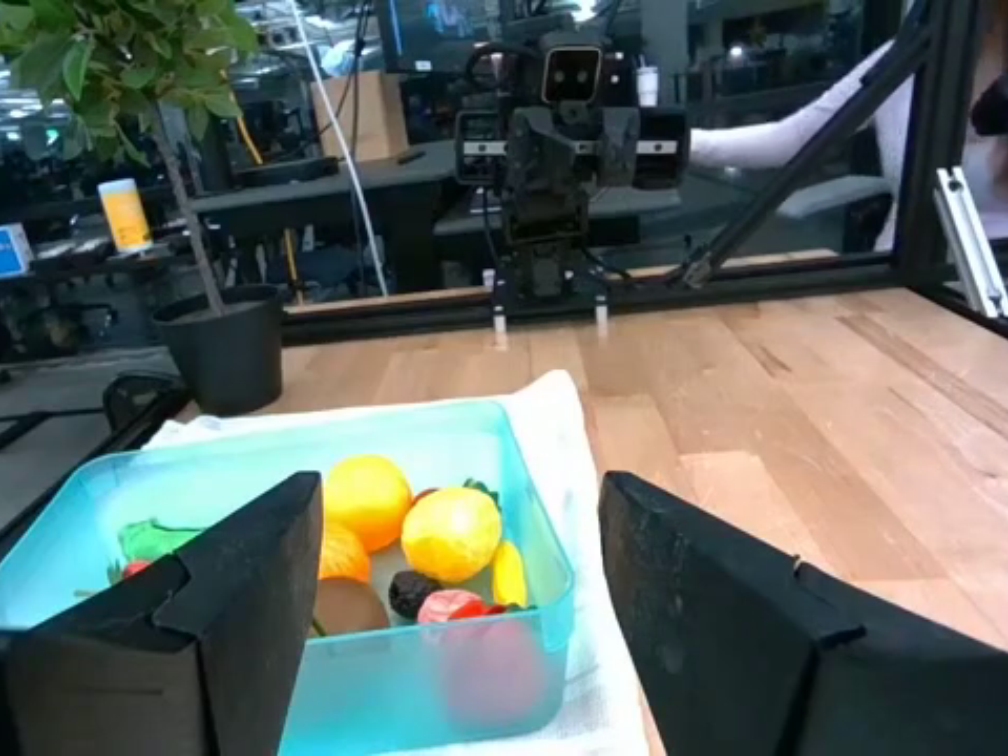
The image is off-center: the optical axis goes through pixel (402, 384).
<question>If the camera's axes are x right, y down, z forward, what are the coordinates of the lemon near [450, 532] relative to the camera, in cm?</question>
<answer>(2.2, 7.0, 32.3)</answer>
